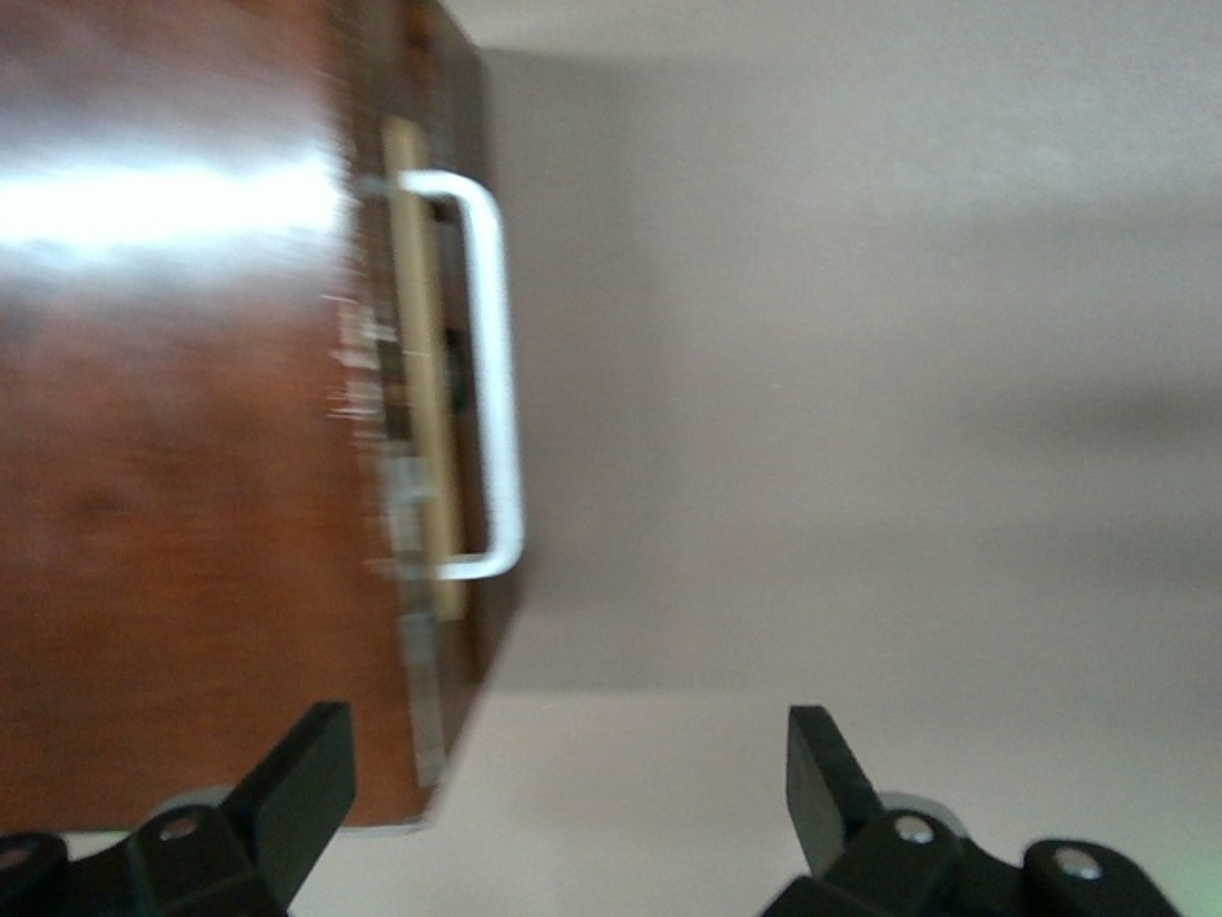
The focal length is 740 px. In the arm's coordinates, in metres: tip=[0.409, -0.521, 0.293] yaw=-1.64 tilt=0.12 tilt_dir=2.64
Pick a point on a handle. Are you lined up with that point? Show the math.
Handle: at (440, 186)
Spot straight below the gripper: (625, 468)
Error right in the image ~ -0.062 m
Error up in the image ~ 0.144 m
Image right, in the arm's axes = (cos(yaw), sin(yaw)) = (cos(-1.64), sin(-1.64)) = (-0.069, -0.998)
Image up, in the arm's axes = (-sin(yaw), cos(yaw)) = (0.998, -0.069)
Move = error right * image right + error up * image up = -0.062 * (-0.069, -0.998) + 0.144 * (0.998, -0.069) = (0.148, 0.052) m
New position = tip + move = (0.409, -0.521) + (0.148, 0.052) = (0.557, -0.469) m
Distance to move = sqrt(0.148**2 + 0.052**2) = 0.157 m
Lined up (within 0.02 m)? 0.157 >= 0.02, so no
